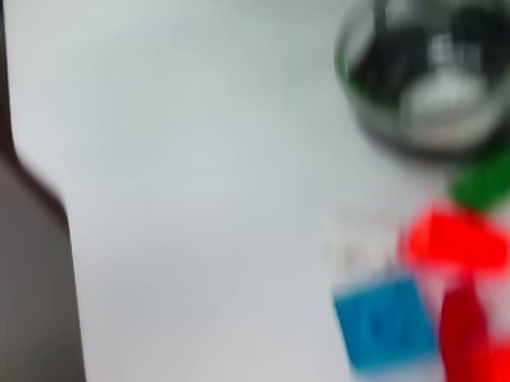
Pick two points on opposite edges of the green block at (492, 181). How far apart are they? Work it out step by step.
Actual span ≈ 1.7 cm
Edge pixels: (482, 160), (502, 201)
Apparent span = √((502 - 482)² + (201 - 160)²) = 46 px
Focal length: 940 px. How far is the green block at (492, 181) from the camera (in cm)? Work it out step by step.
Depth = focal length · actual span / apparent span = 940 · 1.7 / 46 = 34.7 cm
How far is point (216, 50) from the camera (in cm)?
46.3
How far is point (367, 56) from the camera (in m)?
0.395
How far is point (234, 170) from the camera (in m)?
0.413
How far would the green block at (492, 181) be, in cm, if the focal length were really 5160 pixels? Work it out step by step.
Depth = focal length · actual span / apparent span = 5160 · 1.7 / 46 = 190.7 cm
